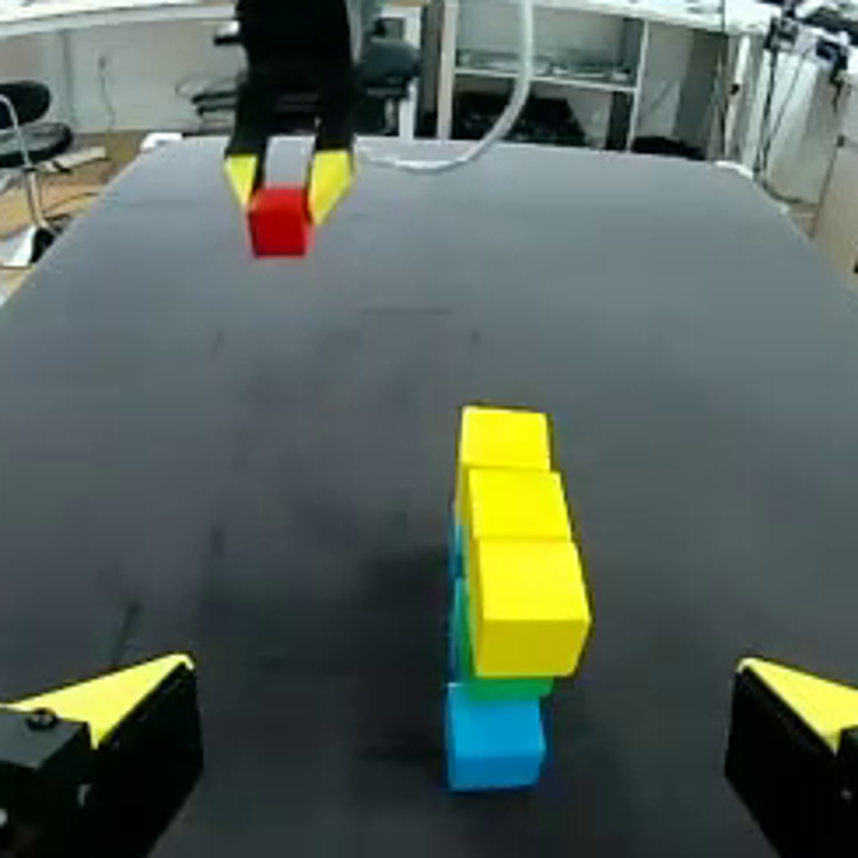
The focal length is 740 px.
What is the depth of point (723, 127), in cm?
268.4
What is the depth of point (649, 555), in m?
0.336
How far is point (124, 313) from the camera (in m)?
0.468
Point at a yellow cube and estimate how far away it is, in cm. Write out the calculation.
Position in the image: (523, 586)
Opposite edges: (471, 607), (586, 607)
Size in pixels = 586 − 471 = 115 px
Real size ≈ 3.3 cm
Distance = focal length × real size / size in pixels = 740 × 3.3 / 115 = 21.2 cm
